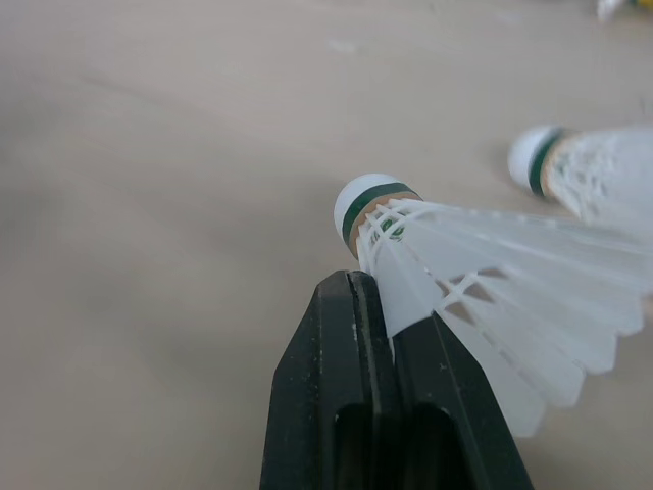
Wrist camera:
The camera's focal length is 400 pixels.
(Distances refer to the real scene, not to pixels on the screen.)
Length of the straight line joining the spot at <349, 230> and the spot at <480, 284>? About 1.5 inches.
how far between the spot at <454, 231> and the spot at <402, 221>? About 0.6 inches.
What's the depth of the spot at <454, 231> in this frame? About 4.2 inches.
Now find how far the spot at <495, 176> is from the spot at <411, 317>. About 5.5 inches.
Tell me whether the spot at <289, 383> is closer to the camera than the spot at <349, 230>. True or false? True.
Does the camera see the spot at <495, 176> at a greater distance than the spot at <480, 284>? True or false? True.
